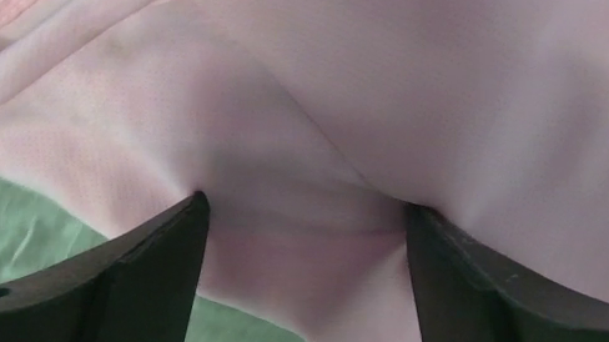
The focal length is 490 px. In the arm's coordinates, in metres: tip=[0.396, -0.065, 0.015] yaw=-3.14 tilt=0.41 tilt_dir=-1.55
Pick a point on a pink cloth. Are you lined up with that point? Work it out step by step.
Pink cloth: pixel (322, 39)
Going straight down, the gripper lands at: (305, 209)
Offset right in the image ≈ 0.005 m
Offset up in the image ≈ 0.053 m
Image right, in the arm's axes = (cos(yaw), sin(yaw)) = (cos(-3.14), sin(-3.14)) = (-1.000, -0.002)
Image up, in the arm's axes = (-sin(yaw), cos(yaw)) = (0.002, -1.000)
Move = offset right × image right + offset up × image up = 0.005 × (-1.000, -0.002) + 0.053 × (0.002, -1.000) = (-0.005, -0.053) m
New position = tip + move = (0.396, -0.065) + (-0.005, -0.053) = (0.391, -0.118) m
Length of the move = √((-0.005)² + (-0.053)²) = 0.053 m
Lined up (within 0.02 m)? 0.053 ≥ 0.02, so no
